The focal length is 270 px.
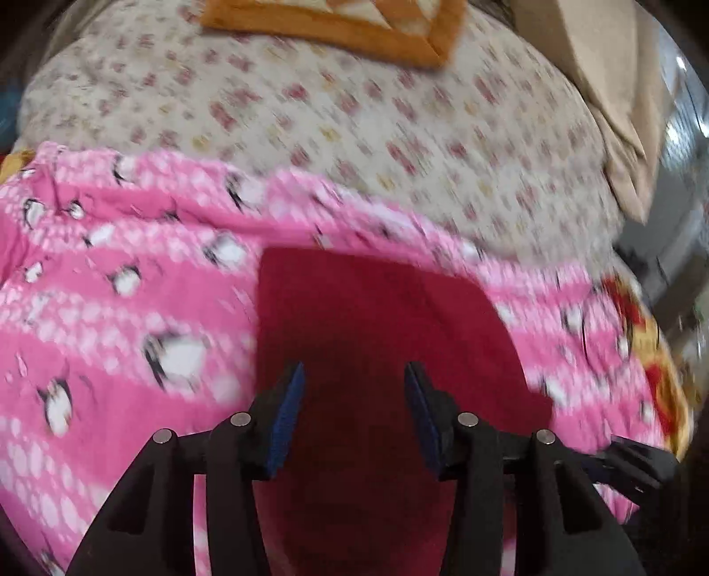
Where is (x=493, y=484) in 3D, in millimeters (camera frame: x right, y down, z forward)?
(32, 44, 46)

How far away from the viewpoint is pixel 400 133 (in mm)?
345

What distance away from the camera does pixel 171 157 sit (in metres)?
0.249

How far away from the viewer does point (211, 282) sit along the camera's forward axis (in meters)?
0.233

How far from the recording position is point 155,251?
0.234 meters

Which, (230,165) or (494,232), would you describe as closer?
(230,165)

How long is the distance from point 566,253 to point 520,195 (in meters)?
0.178

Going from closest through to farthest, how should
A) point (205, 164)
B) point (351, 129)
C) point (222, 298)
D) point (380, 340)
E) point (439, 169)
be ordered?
point (380, 340) → point (222, 298) → point (205, 164) → point (351, 129) → point (439, 169)

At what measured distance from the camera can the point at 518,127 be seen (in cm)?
35.8

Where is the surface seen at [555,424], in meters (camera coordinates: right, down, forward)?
(0.213, 0.134, 0.207)

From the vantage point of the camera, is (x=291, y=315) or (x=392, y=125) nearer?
(x=291, y=315)

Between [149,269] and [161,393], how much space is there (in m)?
0.140

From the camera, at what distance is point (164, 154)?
9.69 inches

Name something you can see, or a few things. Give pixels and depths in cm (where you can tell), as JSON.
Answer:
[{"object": "dark red cloth", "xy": [377, 319], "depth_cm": 17.3}, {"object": "floral bedspread", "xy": [354, 132], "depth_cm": 32.6}, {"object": "pink penguin blanket", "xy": [132, 309], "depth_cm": 17.3}, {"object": "beige curtain", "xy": [619, 89]}]

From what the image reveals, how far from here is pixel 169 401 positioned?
136 mm

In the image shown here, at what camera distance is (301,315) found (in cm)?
16.8

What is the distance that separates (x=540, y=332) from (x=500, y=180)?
261 mm

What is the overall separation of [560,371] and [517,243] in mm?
228
